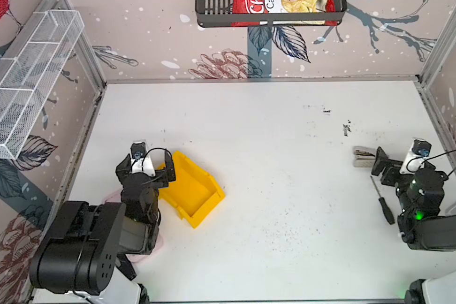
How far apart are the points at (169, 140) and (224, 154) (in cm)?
18.5
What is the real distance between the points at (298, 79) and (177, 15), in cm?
49.1
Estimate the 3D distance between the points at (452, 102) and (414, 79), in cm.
16.9
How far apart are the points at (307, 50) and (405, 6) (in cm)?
33.1
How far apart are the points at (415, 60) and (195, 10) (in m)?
0.823
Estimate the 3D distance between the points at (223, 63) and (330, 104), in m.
0.409
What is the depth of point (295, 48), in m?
1.188
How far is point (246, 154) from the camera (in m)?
1.033
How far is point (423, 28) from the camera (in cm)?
111.2
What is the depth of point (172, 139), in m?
1.080
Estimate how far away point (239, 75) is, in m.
1.270
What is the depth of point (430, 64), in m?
1.204
